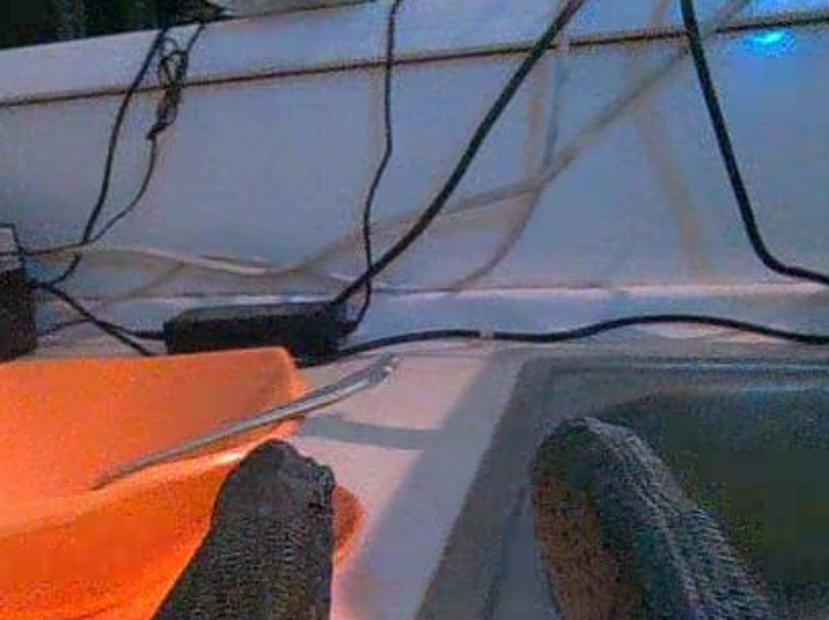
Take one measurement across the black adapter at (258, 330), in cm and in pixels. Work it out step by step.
Real size ≈ 12.9 cm
Opposite edges: (164, 330), (344, 330)
Size in pixels = 344 - 164 = 180 px
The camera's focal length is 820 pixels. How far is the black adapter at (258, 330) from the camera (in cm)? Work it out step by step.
Distance from the camera = focal length * real size / size in pixels = 820 * 12.9 / 180 = 58.8 cm
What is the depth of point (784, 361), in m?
0.486
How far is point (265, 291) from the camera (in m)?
0.614
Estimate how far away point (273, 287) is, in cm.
61.1
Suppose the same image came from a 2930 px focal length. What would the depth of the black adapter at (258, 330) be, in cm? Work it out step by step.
Distance from the camera = focal length * real size / size in pixels = 2930 * 12.9 / 180 = 210.0 cm
